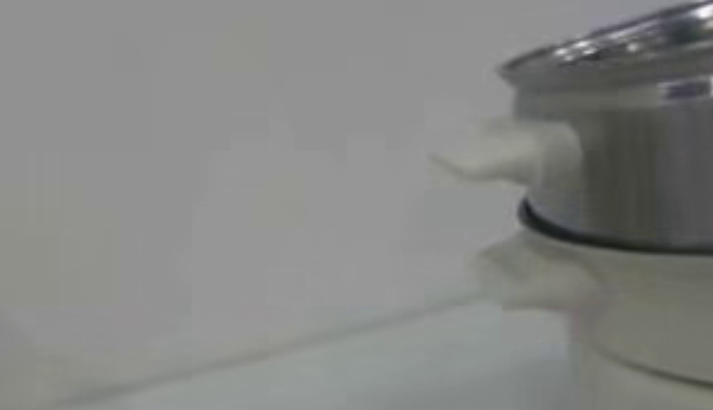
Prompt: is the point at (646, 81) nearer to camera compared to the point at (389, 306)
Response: yep

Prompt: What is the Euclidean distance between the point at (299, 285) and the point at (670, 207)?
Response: ~44.5 centimetres

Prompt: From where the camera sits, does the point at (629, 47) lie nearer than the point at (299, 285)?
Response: yep

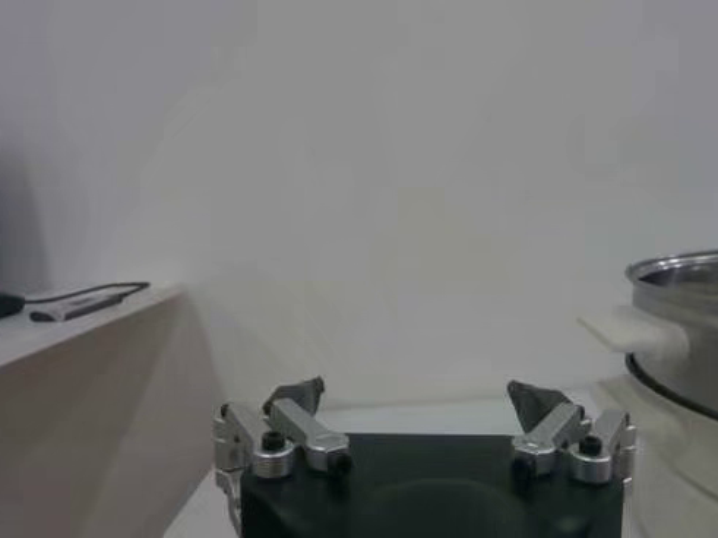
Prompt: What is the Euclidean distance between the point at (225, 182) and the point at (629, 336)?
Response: ~56.6 centimetres

